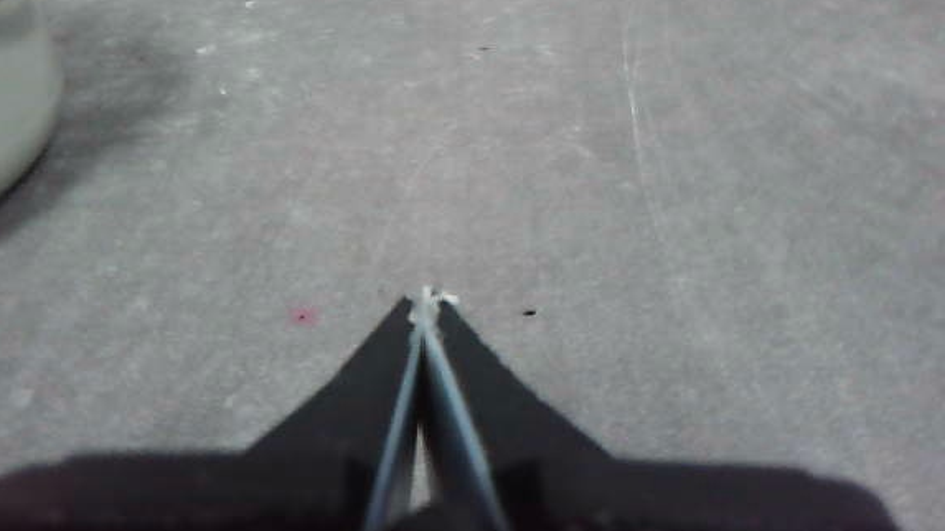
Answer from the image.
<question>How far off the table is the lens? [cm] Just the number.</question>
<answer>21.0</answer>
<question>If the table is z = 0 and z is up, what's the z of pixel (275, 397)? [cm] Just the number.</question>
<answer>0.0</answer>
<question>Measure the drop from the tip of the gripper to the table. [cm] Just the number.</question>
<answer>11.6</answer>
